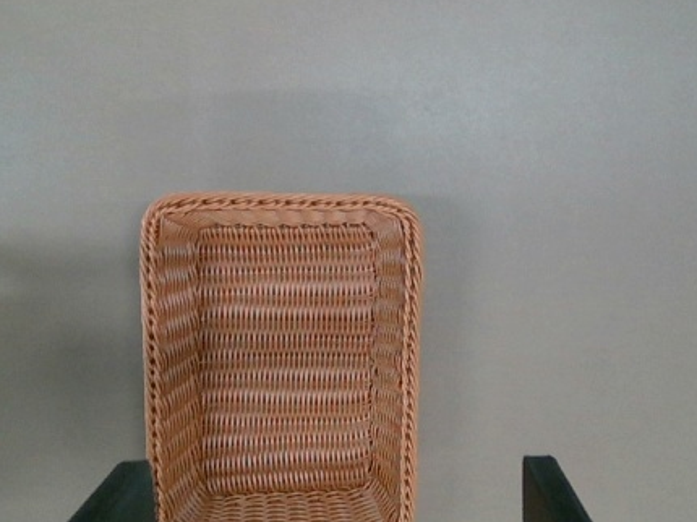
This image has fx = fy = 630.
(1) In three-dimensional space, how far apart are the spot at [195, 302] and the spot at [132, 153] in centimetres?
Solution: 15.3 centimeters.
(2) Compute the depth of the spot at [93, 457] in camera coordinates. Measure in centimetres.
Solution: 64.4 centimeters.
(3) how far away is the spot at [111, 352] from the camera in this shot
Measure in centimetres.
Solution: 62.9 centimeters.
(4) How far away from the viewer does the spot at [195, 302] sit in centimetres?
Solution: 61.4 centimeters.
